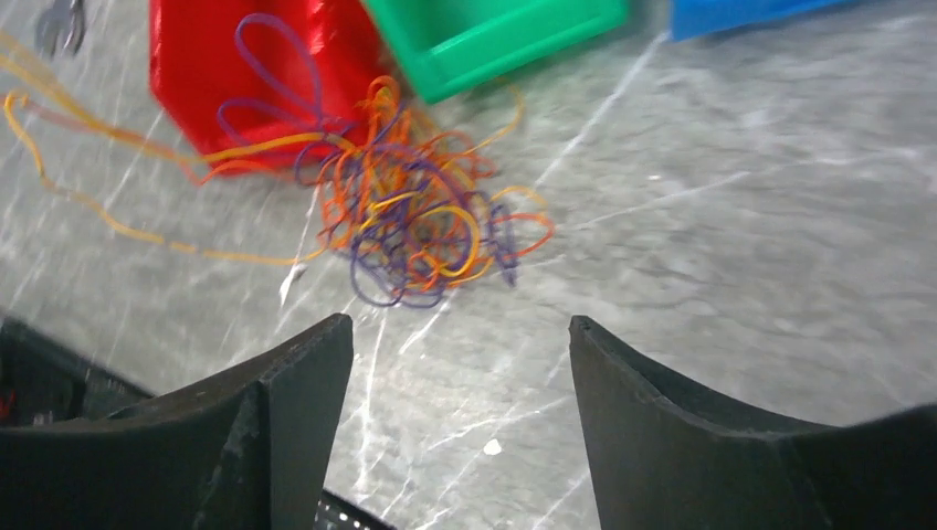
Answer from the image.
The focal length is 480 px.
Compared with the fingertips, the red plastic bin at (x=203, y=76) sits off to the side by 17.1 centimetres left.
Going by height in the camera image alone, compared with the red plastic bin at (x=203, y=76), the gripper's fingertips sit lower.
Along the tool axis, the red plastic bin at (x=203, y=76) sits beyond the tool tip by 20.7 centimetres.
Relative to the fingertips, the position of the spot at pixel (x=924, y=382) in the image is lower.
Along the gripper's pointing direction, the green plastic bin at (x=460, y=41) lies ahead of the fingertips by 17.6 centimetres.
